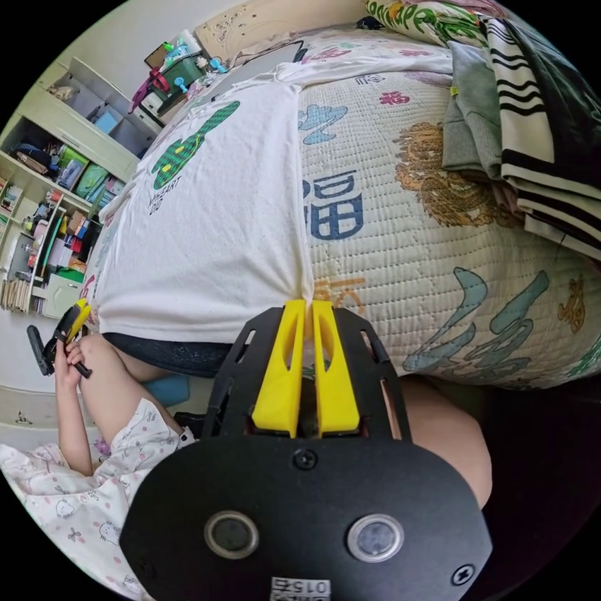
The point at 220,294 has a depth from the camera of 472 mm.
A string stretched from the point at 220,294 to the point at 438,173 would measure 608 mm.
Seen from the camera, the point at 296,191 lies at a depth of 462 mm.
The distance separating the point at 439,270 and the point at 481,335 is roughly 164 mm.
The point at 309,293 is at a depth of 408 mm.
